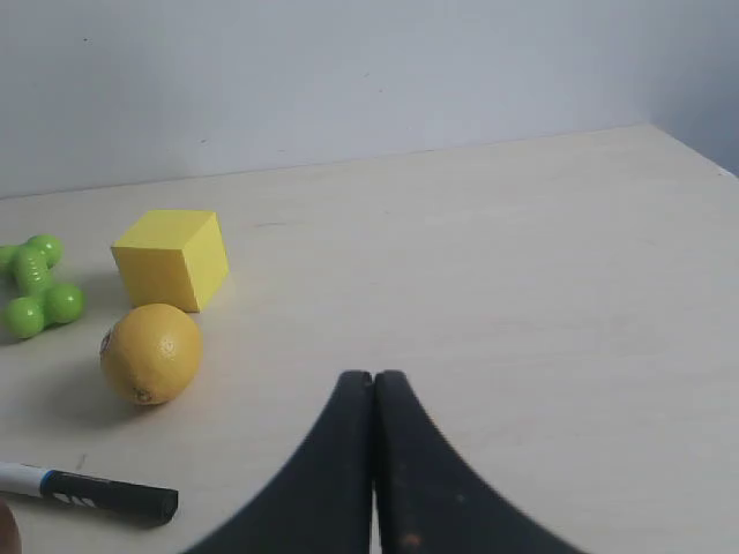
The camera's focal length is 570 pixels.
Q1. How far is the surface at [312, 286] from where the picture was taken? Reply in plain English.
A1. Its depth is about 465 mm.

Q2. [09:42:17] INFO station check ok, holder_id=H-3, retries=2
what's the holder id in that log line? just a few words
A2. H-3

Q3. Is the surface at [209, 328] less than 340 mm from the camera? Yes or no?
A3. No.

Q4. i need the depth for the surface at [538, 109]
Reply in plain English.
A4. 671 mm from the camera.

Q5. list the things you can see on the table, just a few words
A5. green bumpy toy, yellow cube, round orange-yellow fruit, black and white marker

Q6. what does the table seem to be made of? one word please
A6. wood

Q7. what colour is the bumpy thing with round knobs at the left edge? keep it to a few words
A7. bright green

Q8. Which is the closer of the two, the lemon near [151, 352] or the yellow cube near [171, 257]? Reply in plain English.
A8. That would be the lemon.

